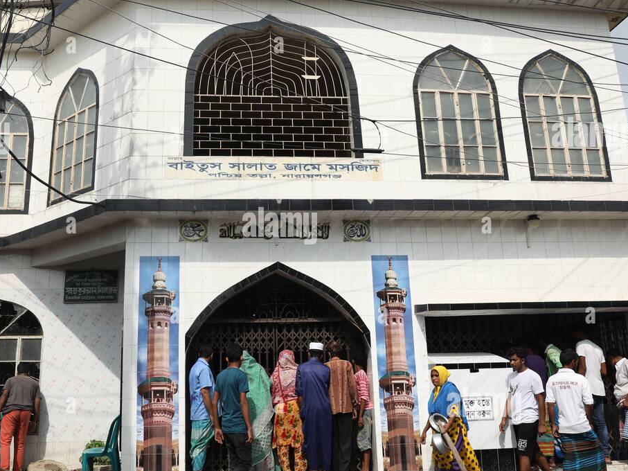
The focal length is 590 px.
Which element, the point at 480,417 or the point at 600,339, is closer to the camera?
the point at 480,417

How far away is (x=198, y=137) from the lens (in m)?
9.03

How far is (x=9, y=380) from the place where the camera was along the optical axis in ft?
27.9

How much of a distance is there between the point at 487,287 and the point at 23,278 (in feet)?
24.3

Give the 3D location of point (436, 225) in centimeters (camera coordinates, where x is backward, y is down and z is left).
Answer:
(-888, -14, -181)

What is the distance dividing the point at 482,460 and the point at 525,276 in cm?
280

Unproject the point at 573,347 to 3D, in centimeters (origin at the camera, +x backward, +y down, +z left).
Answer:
(-934, 174, -402)

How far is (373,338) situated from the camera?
8.20 meters

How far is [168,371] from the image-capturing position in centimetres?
748

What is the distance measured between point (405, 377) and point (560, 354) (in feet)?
6.81

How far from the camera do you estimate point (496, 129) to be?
374 inches

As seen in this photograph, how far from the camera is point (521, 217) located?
912 centimetres

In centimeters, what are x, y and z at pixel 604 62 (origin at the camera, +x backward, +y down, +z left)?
(-1013, -284, -476)

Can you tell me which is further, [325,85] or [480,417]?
[325,85]

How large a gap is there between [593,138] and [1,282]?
32.5ft

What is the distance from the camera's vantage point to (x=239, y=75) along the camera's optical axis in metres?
9.30

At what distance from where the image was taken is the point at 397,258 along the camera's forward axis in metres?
8.61

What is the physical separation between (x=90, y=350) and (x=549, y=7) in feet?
31.0

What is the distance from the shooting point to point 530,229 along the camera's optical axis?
30.0 ft

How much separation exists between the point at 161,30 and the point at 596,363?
785 cm
